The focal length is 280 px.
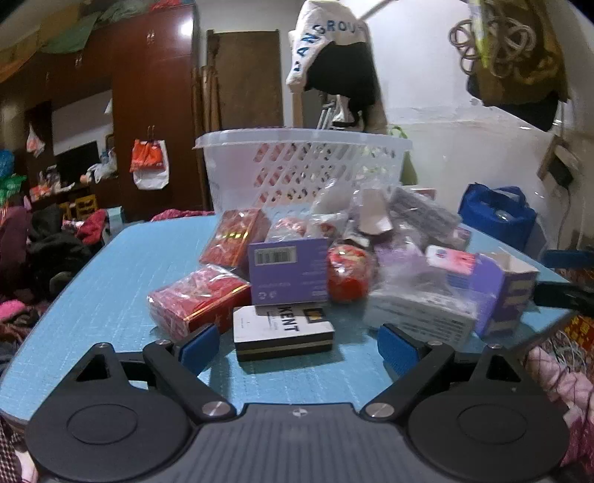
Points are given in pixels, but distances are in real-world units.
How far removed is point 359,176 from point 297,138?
4.10 inches

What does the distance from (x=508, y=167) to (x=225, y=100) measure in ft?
8.71

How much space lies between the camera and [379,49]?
107.7 centimetres

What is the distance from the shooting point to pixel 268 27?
215.0 cm

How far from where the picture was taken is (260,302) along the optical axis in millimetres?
169

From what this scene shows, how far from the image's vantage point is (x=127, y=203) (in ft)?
7.00

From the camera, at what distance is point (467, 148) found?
2.511ft

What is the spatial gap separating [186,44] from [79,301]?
255.9cm

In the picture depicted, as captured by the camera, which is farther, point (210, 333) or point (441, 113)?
point (441, 113)

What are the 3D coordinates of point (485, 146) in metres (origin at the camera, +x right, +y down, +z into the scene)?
(0.608, -0.381, 0.682)

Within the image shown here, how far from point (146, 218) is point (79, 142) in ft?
4.44

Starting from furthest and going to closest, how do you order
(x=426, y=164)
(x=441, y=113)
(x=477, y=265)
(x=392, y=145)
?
(x=426, y=164)
(x=441, y=113)
(x=392, y=145)
(x=477, y=265)

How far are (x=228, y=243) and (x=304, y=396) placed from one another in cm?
13.7

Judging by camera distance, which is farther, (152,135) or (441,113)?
(152,135)

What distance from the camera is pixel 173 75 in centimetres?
179.4

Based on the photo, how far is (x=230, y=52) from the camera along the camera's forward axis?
2.20 meters

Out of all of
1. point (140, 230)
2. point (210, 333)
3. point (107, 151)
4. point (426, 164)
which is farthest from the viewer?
point (107, 151)

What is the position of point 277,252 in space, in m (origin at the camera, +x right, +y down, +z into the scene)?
(-0.012, -0.007, 0.171)

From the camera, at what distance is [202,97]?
220.5cm

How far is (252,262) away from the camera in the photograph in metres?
0.17

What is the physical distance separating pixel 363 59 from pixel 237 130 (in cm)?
138.2

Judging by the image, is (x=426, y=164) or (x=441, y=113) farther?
(x=426, y=164)

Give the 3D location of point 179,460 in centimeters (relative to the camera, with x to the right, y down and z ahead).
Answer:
(-2.3, 3.9, 4.1)
